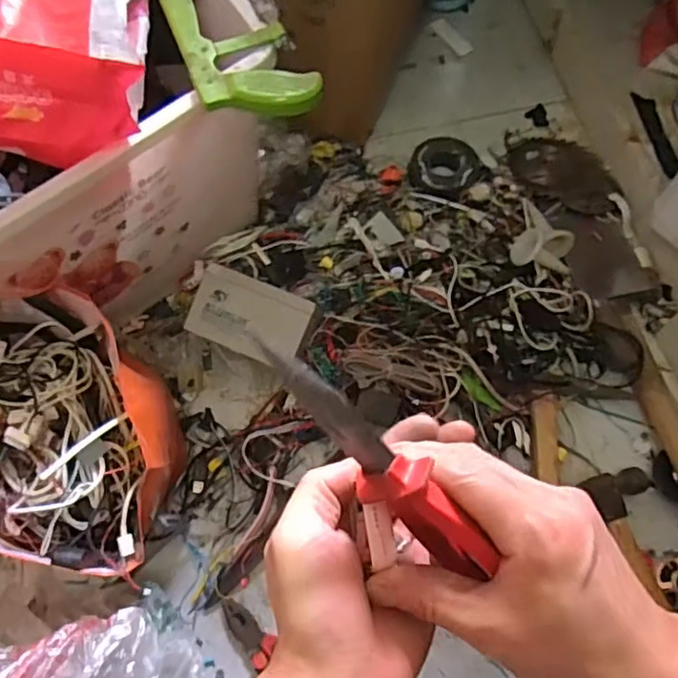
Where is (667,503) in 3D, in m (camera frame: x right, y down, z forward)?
(0.389, 0.197, 0.771)

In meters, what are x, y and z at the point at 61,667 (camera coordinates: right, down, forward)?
(-0.230, 0.273, 0.485)

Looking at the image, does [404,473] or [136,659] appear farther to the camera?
[136,659]

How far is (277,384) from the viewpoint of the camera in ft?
2.792

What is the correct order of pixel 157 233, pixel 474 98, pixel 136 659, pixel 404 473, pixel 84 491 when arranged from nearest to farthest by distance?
pixel 404 473 → pixel 136 659 → pixel 84 491 → pixel 157 233 → pixel 474 98

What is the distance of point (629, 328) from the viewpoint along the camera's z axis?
0.829 meters

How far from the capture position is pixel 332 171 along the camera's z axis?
3.292 ft

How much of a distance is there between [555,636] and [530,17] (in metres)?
1.130

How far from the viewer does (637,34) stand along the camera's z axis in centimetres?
104.8

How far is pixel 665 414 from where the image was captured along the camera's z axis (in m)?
0.786

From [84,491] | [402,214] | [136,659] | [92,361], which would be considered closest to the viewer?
[136,659]

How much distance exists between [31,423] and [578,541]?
528 millimetres

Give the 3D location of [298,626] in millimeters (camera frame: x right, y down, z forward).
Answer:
(-17, 123, 261)

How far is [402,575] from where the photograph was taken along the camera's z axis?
280mm

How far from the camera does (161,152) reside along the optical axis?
0.665 meters

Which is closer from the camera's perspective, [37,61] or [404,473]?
[404,473]

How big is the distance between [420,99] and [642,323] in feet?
1.630

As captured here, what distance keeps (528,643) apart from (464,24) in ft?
3.692

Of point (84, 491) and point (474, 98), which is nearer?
point (84, 491)

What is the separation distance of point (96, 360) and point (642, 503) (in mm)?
669

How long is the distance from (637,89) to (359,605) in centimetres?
96.7

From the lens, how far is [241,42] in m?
0.660

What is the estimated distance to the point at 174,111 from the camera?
2.043ft
